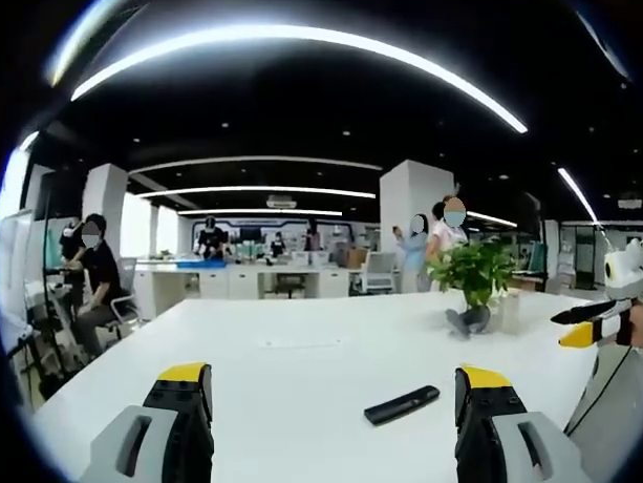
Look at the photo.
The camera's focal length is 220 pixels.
Operator: Taking depth into account, what's the distance between the surface at [378, 273] and the surface at [235, 195], in centimeters? Digits only.
Robot: 393
Operator: How much greater is the camera distance to the surface at [190, 187] than to the surface at [373, 253], in centimeters? Digits only.
Robot: 166
Operator: Out of the surface at [183, 337] and the surface at [235, 195], which is closer in?
Robot: surface at [183, 337]
